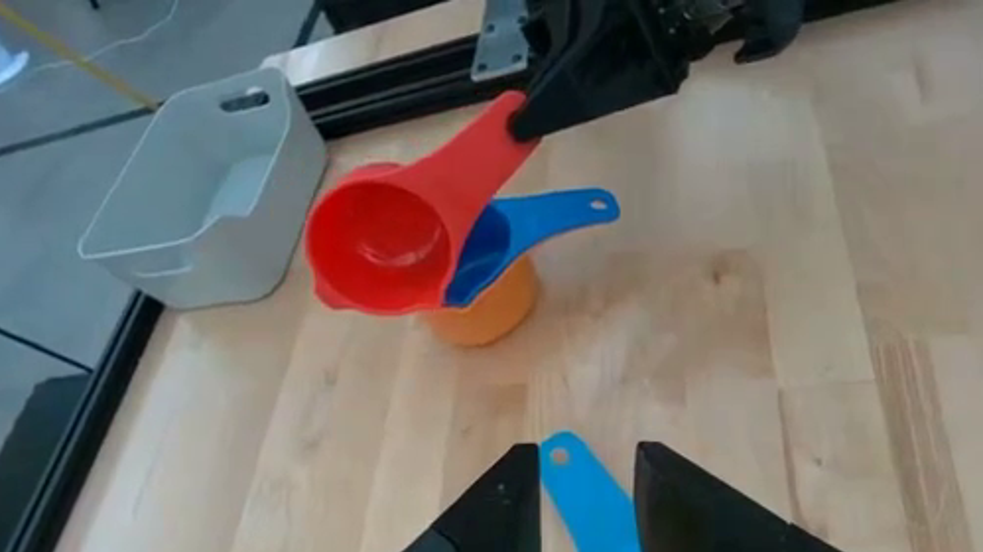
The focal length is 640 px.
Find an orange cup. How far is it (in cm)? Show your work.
Position in the image: (471, 326)
Edge pixels: (439, 338), (536, 282)
Size in pixels = √((536 - 439)² + (338 - 282)²) = 112 px
Physical size ≈ 7.0 cm
Depth = focal length · physical size / size in pixels = 640 · 7.0 / 112 = 40.0 cm
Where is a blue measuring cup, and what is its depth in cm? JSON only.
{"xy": [519, 223], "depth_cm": 37.5}
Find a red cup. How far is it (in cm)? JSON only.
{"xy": [393, 219], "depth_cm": 32.2}
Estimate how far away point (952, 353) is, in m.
0.310
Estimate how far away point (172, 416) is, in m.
0.476
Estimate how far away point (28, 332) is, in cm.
222.8
